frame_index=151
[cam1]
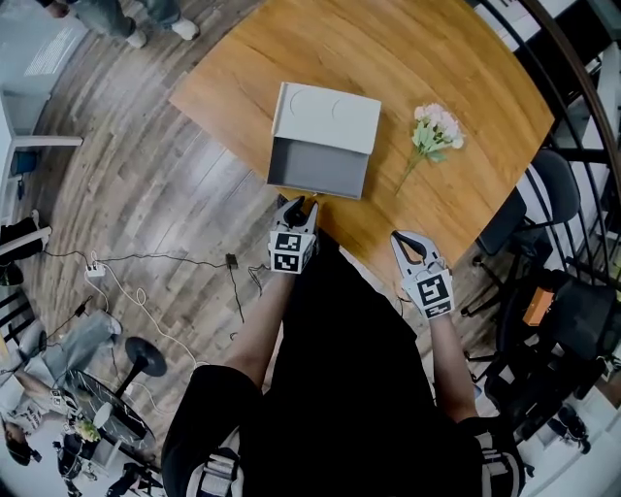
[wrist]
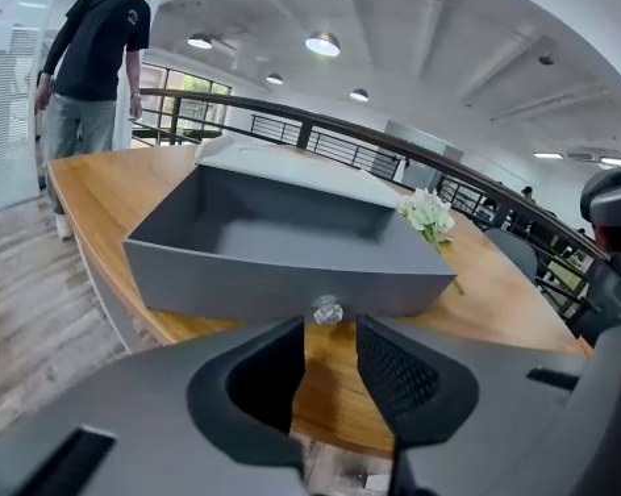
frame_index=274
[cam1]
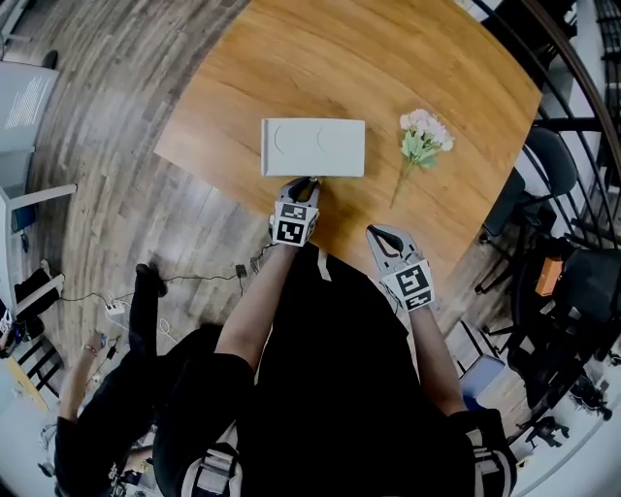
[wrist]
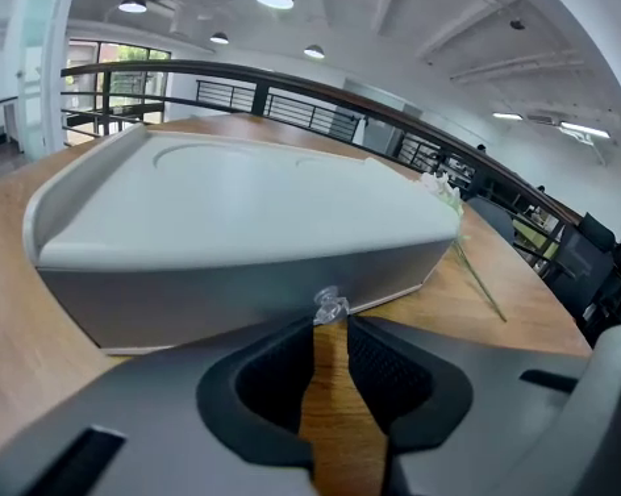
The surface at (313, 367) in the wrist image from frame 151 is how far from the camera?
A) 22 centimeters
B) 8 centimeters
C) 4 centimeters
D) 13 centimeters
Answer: D) 13 centimeters
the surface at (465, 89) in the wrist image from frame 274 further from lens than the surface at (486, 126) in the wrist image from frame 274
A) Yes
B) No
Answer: B) No
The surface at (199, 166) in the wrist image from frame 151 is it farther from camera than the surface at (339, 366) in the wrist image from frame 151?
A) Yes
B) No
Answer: A) Yes
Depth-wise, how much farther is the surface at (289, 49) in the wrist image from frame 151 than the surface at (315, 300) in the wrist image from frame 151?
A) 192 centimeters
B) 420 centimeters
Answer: B) 420 centimeters
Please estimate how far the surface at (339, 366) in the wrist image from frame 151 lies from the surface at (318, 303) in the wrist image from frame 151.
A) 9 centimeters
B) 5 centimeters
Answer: B) 5 centimeters
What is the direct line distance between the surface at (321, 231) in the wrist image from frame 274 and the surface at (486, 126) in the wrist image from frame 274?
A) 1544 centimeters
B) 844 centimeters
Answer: B) 844 centimeters
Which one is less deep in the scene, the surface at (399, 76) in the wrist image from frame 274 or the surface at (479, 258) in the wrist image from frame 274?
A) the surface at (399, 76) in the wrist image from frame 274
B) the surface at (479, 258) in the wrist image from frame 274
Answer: B) the surface at (479, 258) in the wrist image from frame 274
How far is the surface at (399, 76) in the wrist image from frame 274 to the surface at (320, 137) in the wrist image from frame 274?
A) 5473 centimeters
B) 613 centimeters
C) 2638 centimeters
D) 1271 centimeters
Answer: B) 613 centimeters
